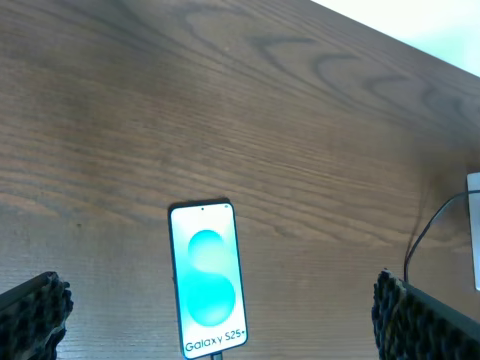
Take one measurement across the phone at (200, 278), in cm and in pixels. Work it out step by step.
Real size ≈ 7.3 cm
Edges: (175, 281), (240, 274)
Size in the image = √((240 − 175)² + (281 − 274)²) = 65 px
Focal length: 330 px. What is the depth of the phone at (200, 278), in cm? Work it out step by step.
Depth = focal length × real size ÷ size in the image = 330 × 7.3 ÷ 65 = 37.1 cm
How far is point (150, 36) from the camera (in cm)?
36.7
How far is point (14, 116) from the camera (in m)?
0.300
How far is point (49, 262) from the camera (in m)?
0.295
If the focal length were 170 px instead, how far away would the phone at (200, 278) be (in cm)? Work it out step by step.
Depth = focal length × real size ÷ size in the image = 170 × 7.3 ÷ 65 = 19.1 cm
